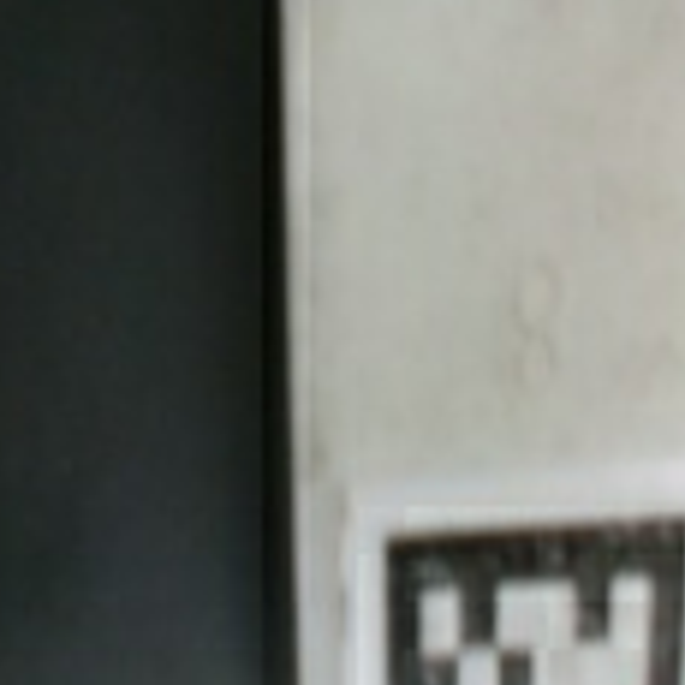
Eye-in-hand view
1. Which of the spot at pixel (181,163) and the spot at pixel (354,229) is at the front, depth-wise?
The spot at pixel (354,229)
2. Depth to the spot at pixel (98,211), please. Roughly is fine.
8 centimeters
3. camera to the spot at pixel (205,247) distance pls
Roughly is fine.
8 centimeters
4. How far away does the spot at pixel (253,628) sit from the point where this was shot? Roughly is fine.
9 centimeters
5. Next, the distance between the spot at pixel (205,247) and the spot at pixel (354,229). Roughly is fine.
3 centimeters
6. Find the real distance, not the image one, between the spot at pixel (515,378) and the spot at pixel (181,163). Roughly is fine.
4 centimeters
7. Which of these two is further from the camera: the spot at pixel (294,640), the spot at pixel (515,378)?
The spot at pixel (294,640)
